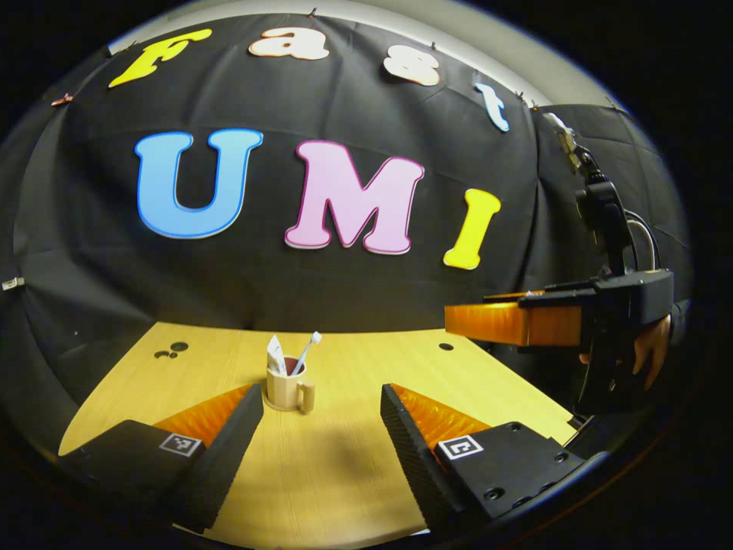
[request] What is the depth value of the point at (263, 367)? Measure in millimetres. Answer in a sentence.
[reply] The distance between the camera and the point at (263, 367) comes out to 503 mm.
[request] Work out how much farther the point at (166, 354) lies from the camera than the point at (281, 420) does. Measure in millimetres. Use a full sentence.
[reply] Along the optical axis, the point at (166, 354) is offset behind the point at (281, 420) by 68 mm.
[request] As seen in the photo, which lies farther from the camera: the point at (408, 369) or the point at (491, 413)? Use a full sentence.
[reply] When the point at (408, 369) and the point at (491, 413) are compared by camera distance, the farther is the point at (408, 369).
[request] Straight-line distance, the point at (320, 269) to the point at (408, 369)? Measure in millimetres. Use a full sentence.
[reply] The point at (320, 269) and the point at (408, 369) are 389 mm apart.
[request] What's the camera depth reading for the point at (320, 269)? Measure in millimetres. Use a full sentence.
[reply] The point at (320, 269) appears at a camera distance of 645 mm.
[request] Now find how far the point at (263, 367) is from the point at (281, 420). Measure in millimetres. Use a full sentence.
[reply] From the point at (281, 420) to the point at (263, 367) it is 182 mm.
